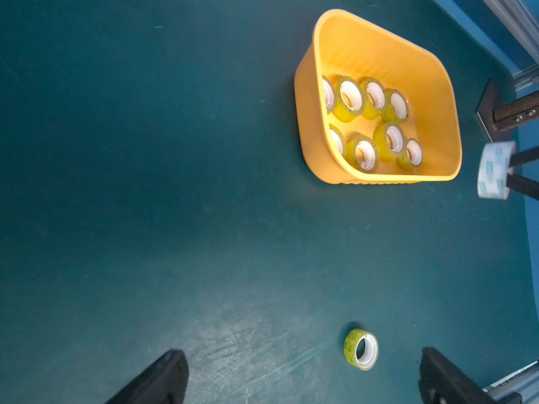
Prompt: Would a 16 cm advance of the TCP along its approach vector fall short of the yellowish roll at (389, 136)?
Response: yes

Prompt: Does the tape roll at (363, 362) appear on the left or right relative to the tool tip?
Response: I'm going with right.

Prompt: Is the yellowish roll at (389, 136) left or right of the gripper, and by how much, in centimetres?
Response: 12.2 cm to the right, approximately.

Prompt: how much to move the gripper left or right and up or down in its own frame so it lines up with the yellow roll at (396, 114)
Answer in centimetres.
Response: The gripper should go 13.5 cm to the right and 5.3 cm up.

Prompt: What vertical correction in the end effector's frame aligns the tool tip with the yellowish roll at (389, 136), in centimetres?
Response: You'd move 2.8 cm up.

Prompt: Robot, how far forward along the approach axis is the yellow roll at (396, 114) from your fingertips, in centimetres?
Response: Still 30.8 cm.

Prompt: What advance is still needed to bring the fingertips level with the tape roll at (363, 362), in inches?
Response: 4.3 in.

